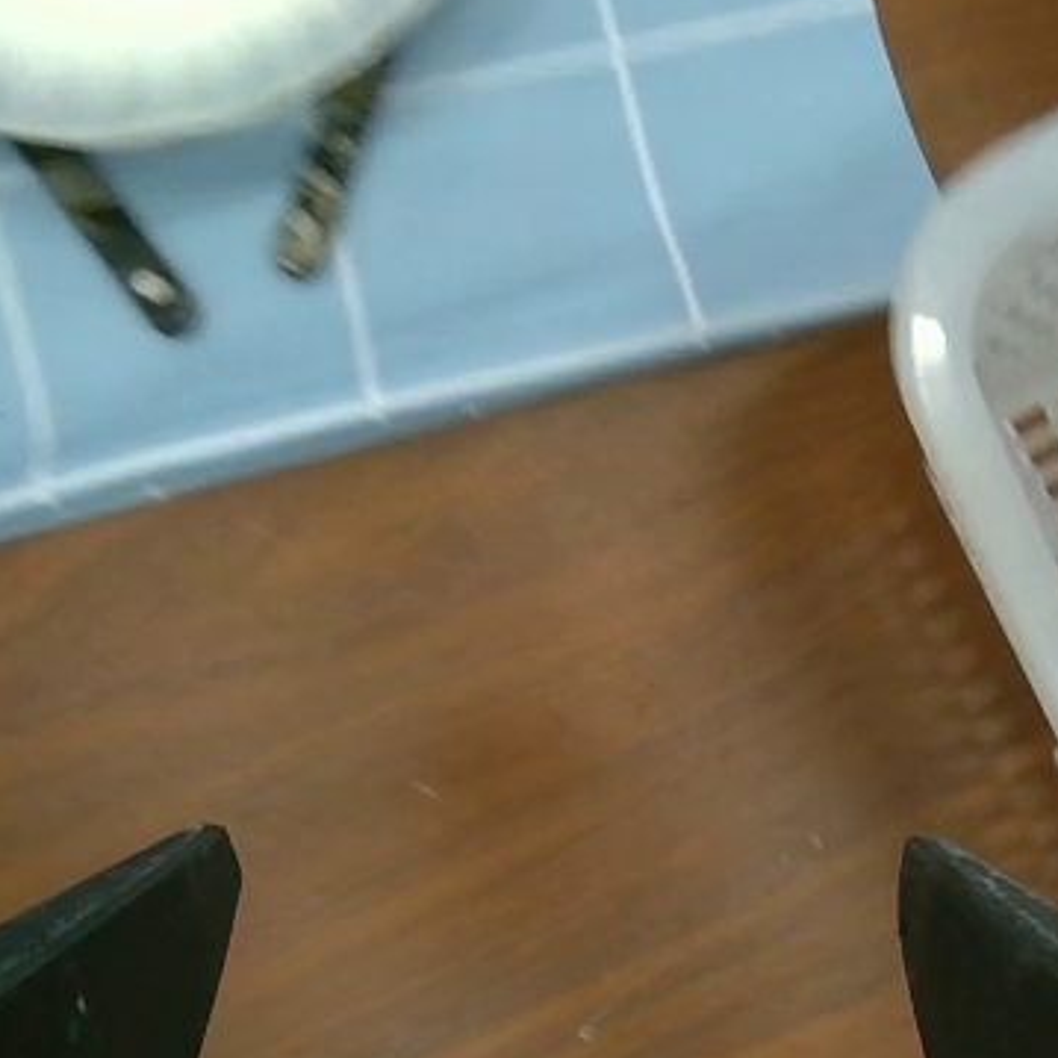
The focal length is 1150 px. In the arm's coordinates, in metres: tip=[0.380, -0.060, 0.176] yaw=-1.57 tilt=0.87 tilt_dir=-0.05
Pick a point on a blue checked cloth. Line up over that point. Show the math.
Blue checked cloth: pixel (643, 157)
Where the gripper would land: (550, 781)
Offset right in the image ≈ 0.023 m
Offset up in the image ≈ 0.162 m
Image right, in the arm's axes = (cos(yaw), sin(yaw)) = (cos(-1.57), sin(-1.57)) = (0.001, -1.000)
Image up, in the arm's axes = (-sin(yaw), cos(yaw)) = (1.000, 0.001)
Move = offset right × image right + offset up × image up = 0.023 × (0.001, -1.000) + 0.162 × (1.000, 0.001) = (0.162, -0.023) m
New position = tip + move = (0.380, -0.060) + (0.162, -0.023) = (0.542, -0.083) m
Distance to move = √(0.162² + (-0.023)²) = 0.164 m
Lined up before moving (within 0.02 m)? 0.164 ≥ 0.02, so no
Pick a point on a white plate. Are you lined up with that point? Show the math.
White plate: pixel (66, 48)
Where the gripper would land: (550, 781)
Offset right in the image ≈ -0.108 m
Offset up in the image ≈ 0.164 m
Image right, in the arm's axes = (cos(yaw), sin(yaw)) = (cos(-1.57), sin(-1.57)) = (0.001, -1.000)
Image up, in the arm's axes = (-sin(yaw), cos(yaw)) = (1.000, 0.001)
Move = offset right × image right + offset up × image up = -0.108 × (0.001, -1.000) + 0.164 × (1.000, 0.001) = (0.164, 0.108) m
New position = tip + move = (0.380, -0.060) + (0.164, 0.108) = (0.544, 0.048) m
Distance to move = √(0.164² + 0.108²) = 0.196 m
Lined up (within 0.02 m)? 0.196 ≥ 0.02, so no
